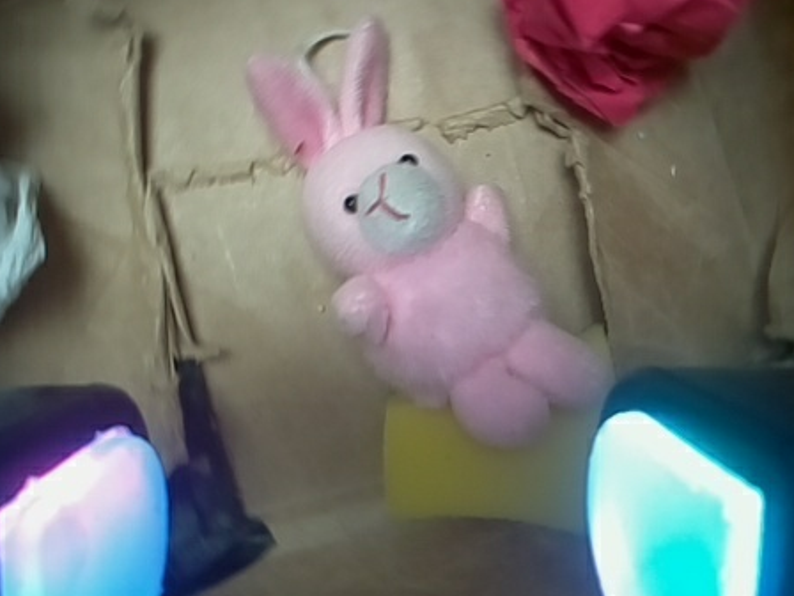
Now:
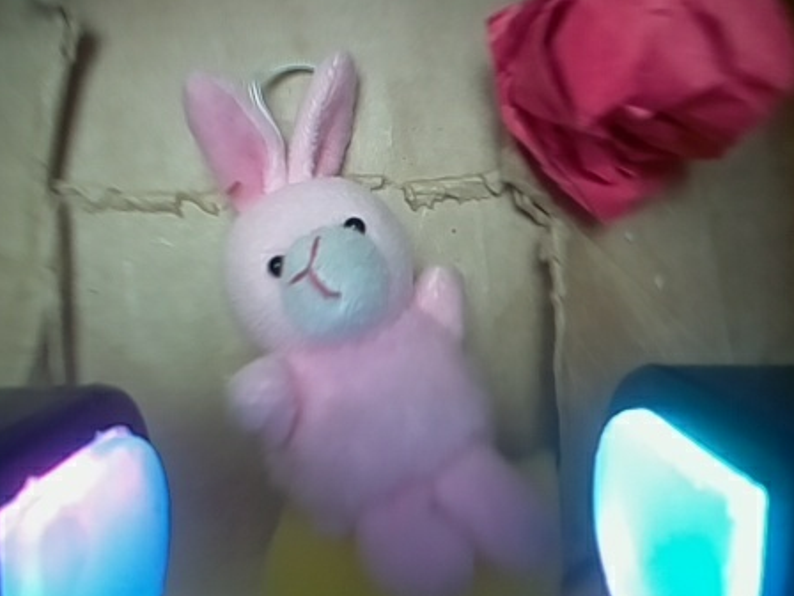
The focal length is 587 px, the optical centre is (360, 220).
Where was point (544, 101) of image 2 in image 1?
[552, 31]
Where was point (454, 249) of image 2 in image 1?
[490, 170]
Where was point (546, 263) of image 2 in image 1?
[572, 168]
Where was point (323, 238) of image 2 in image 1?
[387, 173]
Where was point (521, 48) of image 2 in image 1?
out of view
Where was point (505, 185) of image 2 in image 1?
[527, 108]
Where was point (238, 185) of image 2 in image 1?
[302, 145]
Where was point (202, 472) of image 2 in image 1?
[312, 388]
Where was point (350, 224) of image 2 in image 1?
[404, 160]
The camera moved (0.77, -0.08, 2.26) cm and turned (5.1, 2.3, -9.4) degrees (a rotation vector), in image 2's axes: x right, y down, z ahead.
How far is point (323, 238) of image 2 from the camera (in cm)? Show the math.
In image 1: (387, 173)
Lens distortion: small
Corrected for the turn = (387, 173) rotated by (-5.1, -2.3, 9.4) degrees = (366, 228)
Parallax in x = 366 - 323 = 43 px
Pixels from centre = 366 - 360 = 6 px
Depth = (focal length * move right - pixels from centre * move ahead) / parallax = (587 * 0.77 - 6 * 2.26) / 43 = (451.99 - 13.56) / 43 = 438.43 / 43 = 10.2 cm
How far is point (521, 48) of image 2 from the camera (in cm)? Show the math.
In image 1: out of view, so can't triangulate
Depth by eye ~ 11.5 cm
